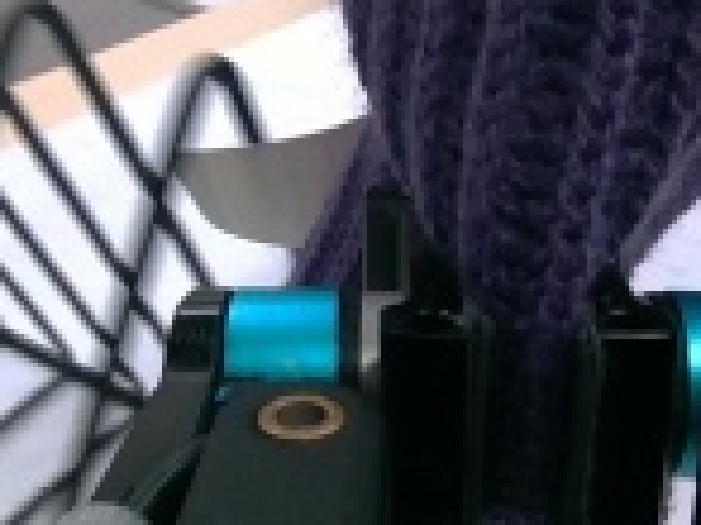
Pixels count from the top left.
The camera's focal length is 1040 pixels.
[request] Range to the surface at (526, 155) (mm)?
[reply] The surface at (526, 155) sits about 82 mm away.
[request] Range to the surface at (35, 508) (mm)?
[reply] The surface at (35, 508) sits about 304 mm away.
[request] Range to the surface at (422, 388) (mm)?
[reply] The surface at (422, 388) sits about 83 mm away.
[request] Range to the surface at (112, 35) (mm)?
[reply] The surface at (112, 35) sits about 2214 mm away.
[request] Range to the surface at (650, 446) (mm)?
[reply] The surface at (650, 446) sits about 84 mm away.
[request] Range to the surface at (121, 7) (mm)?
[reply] The surface at (121, 7) sits about 2354 mm away.
